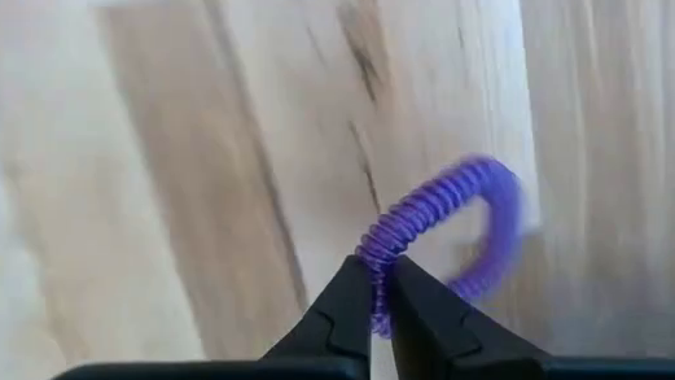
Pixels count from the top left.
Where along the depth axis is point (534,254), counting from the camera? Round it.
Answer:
approximately 0.15 m
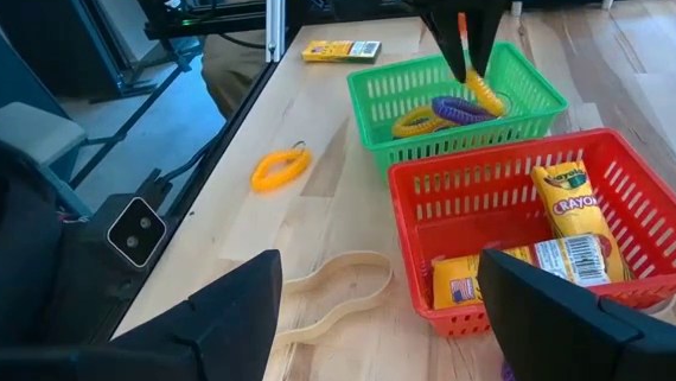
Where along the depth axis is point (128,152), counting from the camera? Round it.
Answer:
approximately 2.00 m
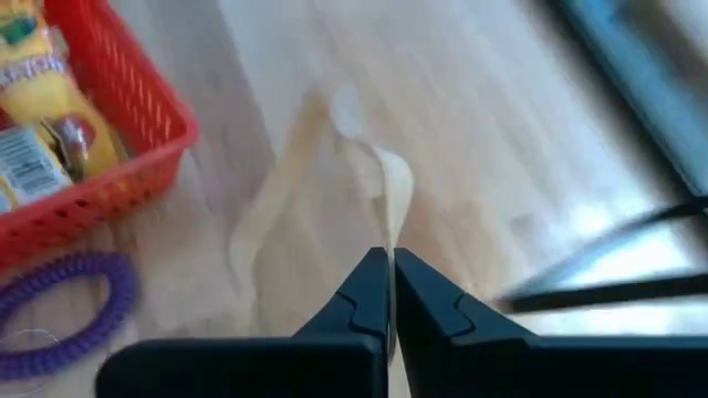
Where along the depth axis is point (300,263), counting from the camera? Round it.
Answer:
approximately 0.18 m
